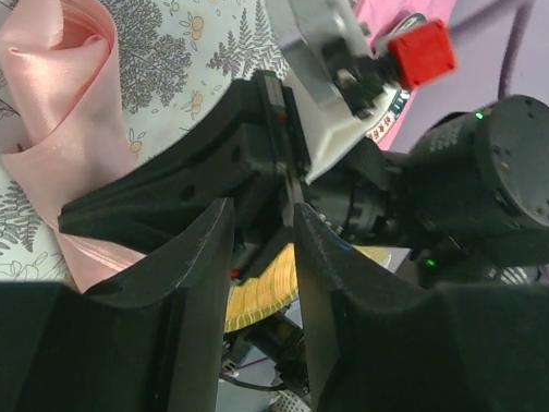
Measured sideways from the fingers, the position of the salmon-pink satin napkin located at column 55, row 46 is 9.7 cm to the left.
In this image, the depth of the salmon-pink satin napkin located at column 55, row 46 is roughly 19.7 cm.
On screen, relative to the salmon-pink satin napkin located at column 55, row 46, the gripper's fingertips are lower.
